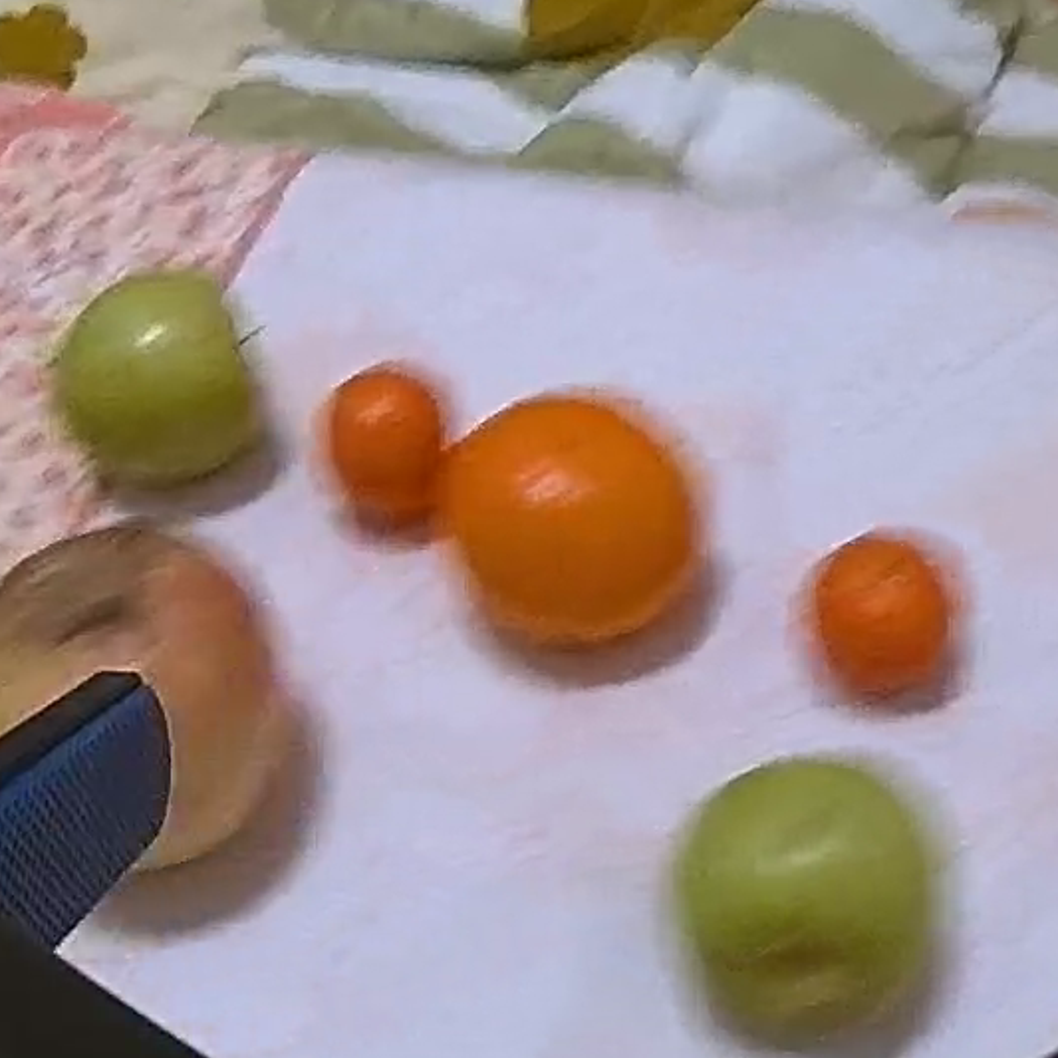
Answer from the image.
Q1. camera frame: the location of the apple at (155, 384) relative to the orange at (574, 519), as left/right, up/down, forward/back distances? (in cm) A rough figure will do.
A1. Left 10 centimetres, up 3 centimetres, forward 3 centimetres.

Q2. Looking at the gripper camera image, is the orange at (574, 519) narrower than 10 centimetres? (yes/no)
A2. Yes.

